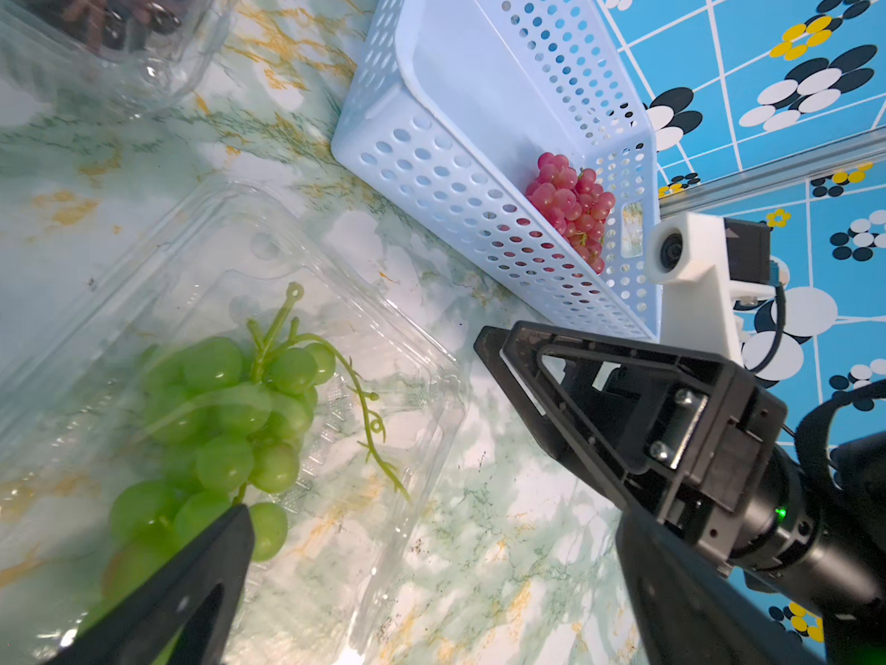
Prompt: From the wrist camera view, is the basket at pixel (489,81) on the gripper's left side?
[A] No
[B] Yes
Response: A

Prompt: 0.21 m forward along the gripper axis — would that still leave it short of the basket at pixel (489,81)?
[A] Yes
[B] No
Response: A

